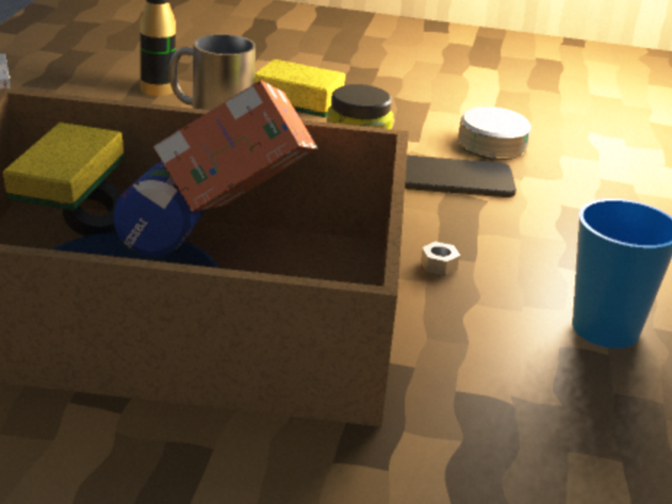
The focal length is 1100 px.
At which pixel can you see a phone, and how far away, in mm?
[459, 176], 1240 mm

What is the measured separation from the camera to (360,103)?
1107mm

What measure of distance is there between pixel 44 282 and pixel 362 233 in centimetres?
37.8

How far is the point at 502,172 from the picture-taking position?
1259mm

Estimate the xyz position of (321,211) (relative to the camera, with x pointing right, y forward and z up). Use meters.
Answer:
(-0.015, 1.099, 0.041)

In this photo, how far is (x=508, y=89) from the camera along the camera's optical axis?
1512 millimetres

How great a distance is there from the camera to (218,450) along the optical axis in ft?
2.694

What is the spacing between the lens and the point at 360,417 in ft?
2.813

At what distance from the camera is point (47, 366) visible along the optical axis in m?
0.859

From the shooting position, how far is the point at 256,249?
1075 mm

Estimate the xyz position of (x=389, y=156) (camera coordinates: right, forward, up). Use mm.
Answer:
(52, 1063, 93)

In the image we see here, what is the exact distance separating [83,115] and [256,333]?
36.2 cm

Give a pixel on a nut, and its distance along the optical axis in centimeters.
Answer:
(440,259), 105.8 centimeters

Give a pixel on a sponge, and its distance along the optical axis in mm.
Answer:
(64,166), 976 mm

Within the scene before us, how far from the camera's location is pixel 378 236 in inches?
43.61
